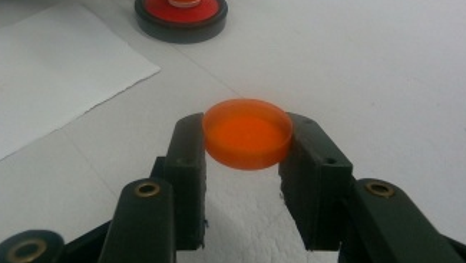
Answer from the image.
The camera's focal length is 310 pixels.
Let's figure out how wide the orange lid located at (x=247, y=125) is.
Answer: 2.3 cm
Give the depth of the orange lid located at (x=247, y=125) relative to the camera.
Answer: 8.8 cm
